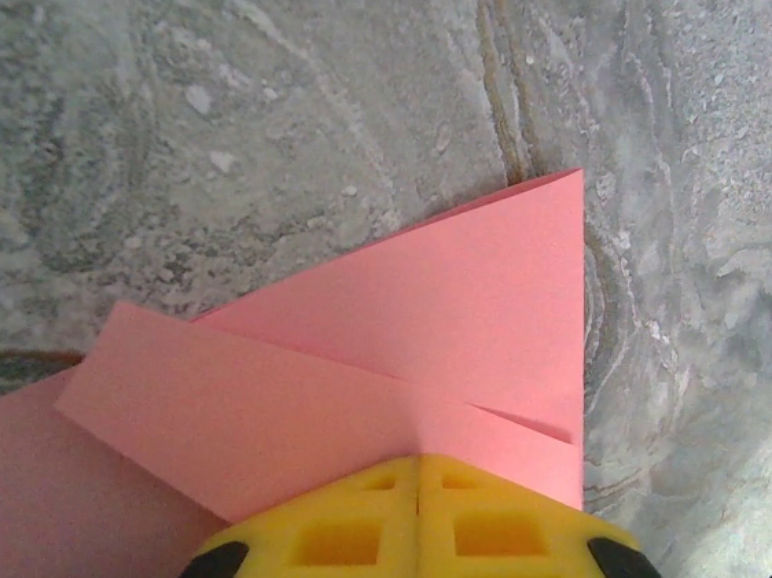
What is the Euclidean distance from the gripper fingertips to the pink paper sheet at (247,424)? Looks like 0.036 meters.
